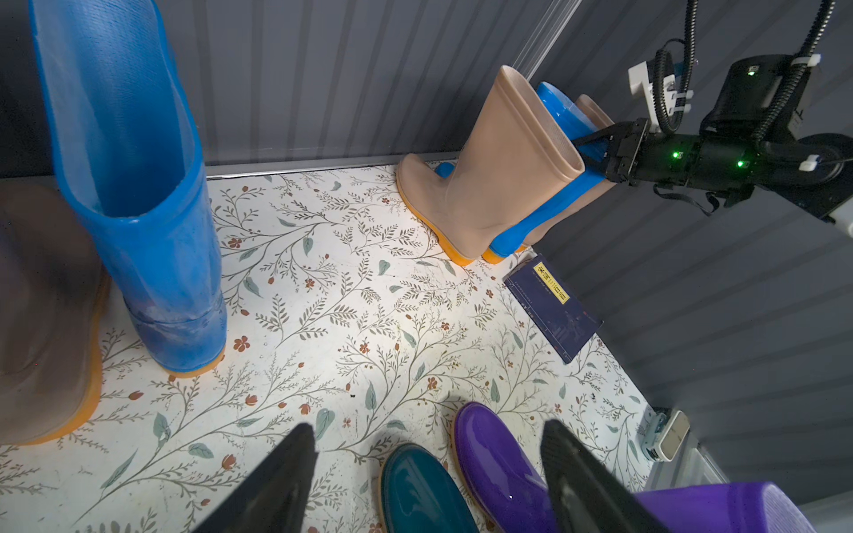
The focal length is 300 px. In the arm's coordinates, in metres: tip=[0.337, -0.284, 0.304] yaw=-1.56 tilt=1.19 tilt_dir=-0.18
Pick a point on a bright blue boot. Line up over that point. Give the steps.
Bright blue boot: at (113, 125)
Spot straight below the gripper: (303, 494)
Offset right in the picture ≈ -0.193 m
Offset up in the picture ≈ 0.176 m
Picture right, in the arm's axes = (cos(yaw), sin(yaw)) = (cos(-1.56), sin(-1.56)) = (0.011, -1.000)
Picture up, in the arm's axes = (-sin(yaw), cos(yaw)) = (1.000, 0.011)
Move = offset right * picture right + offset up * picture up = -0.193 * (0.011, -1.000) + 0.176 * (1.000, 0.011) = (0.174, 0.195) m
Goal = tip + move = (0.337, -0.284) + (0.174, 0.195) = (0.511, -0.089) m
Distance to move = sqrt(0.174^2 + 0.195^2) = 0.261 m
Lined up before the move (within 0.02 m)? 0.261 >= 0.02, so no
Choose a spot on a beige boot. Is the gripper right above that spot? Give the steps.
Beige boot: at (520, 160)
Spot straight below the gripper: (303, 494)
Offset right in the picture ≈ 0.170 m
Offset up in the picture ≈ 0.339 m
Picture right, in the arm's axes = (cos(yaw), sin(yaw)) = (cos(-1.56), sin(-1.56)) = (0.011, -1.000)
Picture up, in the arm's axes = (-sin(yaw), cos(yaw)) = (1.000, 0.011)
Move = offset right * picture right + offset up * picture up = 0.170 * (0.011, -1.000) + 0.339 * (1.000, 0.011) = (0.341, -0.166) m
Goal = tip + move = (0.337, -0.284) + (0.341, -0.166) = (0.678, -0.450) m
Distance to move = sqrt(0.341^2 + (-0.166)^2) = 0.379 m
Lined up (within 0.02 m)? 0.379 >= 0.02, so no
